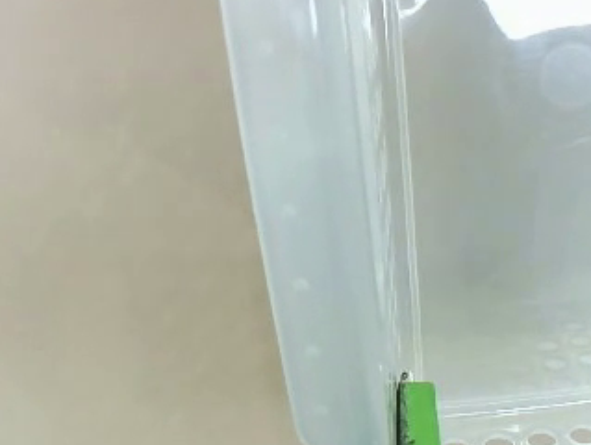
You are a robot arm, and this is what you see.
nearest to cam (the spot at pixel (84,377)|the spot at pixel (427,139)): the spot at pixel (427,139)
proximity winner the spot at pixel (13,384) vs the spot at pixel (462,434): the spot at pixel (462,434)
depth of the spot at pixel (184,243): 22.5 cm
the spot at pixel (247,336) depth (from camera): 23.8 cm
